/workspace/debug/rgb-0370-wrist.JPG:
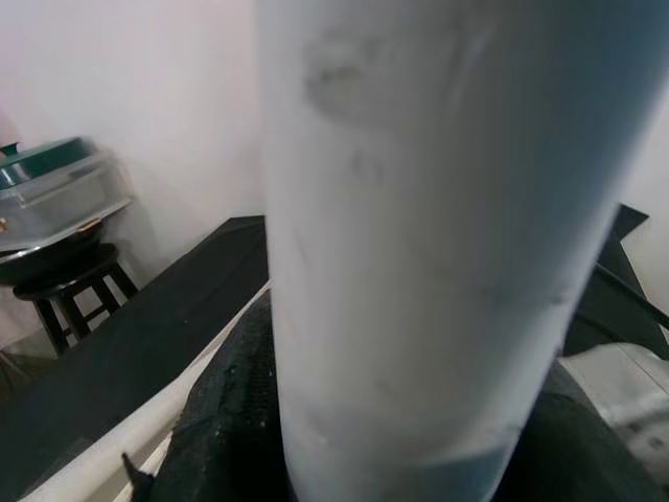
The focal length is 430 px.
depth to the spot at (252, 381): 6.6cm
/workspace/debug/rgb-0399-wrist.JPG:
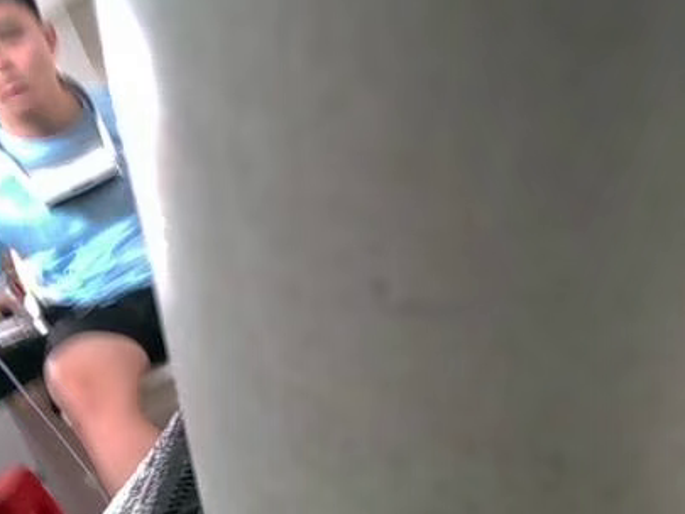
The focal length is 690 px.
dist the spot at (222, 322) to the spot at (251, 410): 0.8cm
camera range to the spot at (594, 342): 5.4cm
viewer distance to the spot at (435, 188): 5.1cm
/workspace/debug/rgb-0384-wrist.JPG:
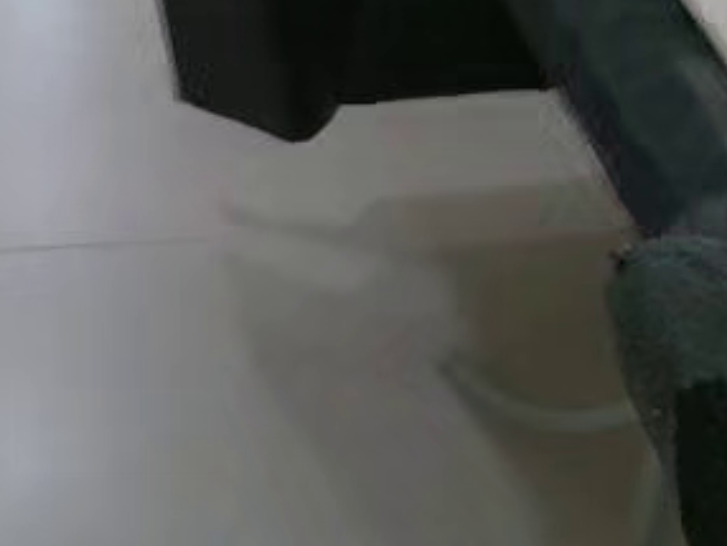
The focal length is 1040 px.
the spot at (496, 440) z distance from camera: 98.1cm
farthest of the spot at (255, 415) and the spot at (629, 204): the spot at (255, 415)
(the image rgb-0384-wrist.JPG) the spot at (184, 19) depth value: 79.3cm
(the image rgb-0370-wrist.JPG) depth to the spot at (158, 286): 76.2cm
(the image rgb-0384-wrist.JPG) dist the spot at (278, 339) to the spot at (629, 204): 78.5cm
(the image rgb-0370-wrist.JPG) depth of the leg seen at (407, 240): 5.5cm
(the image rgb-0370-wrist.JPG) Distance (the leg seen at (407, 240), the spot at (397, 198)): 0.5cm
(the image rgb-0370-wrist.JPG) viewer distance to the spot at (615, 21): 4.4cm
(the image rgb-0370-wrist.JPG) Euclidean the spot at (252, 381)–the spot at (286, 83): 4.4cm
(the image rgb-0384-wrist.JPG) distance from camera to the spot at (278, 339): 103.2cm
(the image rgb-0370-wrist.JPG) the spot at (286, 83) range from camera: 5.9cm
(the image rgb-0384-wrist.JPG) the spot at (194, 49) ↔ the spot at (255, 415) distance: 35.0cm
